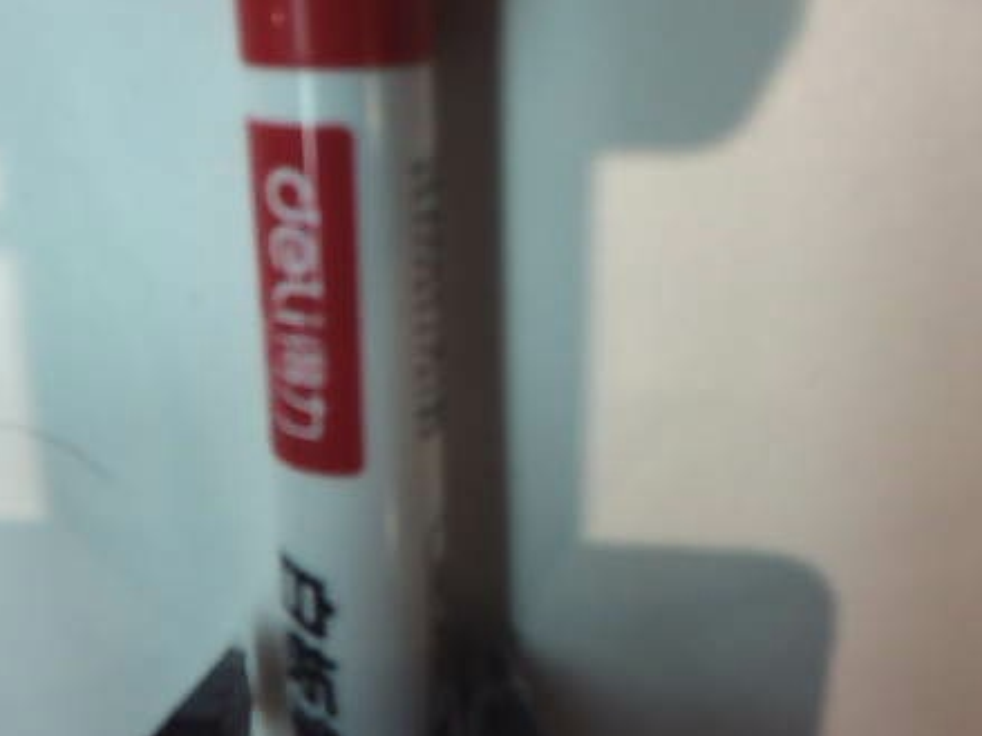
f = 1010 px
Question: Aligning with the red-capped marker @ 329,282. Lateral correction? Vertical correction? Report lengths in mm.
Answer: Left: 0 millimeters, up: 45 millimeters

Question: Estimate the camera's range to the red-capped marker @ 329,282. Report lengths in mm.
Answer: Around 71 millimeters

